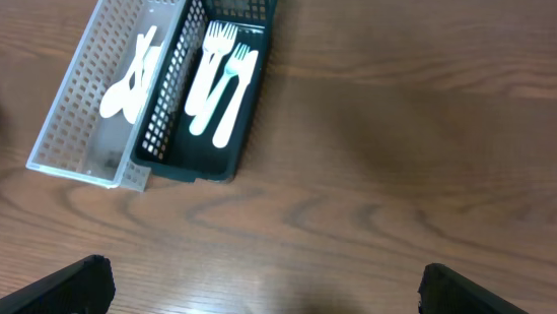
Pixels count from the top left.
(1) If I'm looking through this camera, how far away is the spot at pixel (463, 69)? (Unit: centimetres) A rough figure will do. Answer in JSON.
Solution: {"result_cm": 50}
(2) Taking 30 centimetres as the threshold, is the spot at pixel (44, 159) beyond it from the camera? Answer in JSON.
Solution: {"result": true}
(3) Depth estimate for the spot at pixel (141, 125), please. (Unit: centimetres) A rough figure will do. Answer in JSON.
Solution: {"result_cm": 40}
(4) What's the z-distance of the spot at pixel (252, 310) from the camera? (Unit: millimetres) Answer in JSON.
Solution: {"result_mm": 409}
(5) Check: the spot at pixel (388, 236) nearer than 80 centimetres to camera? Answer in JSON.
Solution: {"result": true}
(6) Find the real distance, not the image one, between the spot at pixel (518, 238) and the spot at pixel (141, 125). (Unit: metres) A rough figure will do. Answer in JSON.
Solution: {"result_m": 0.49}
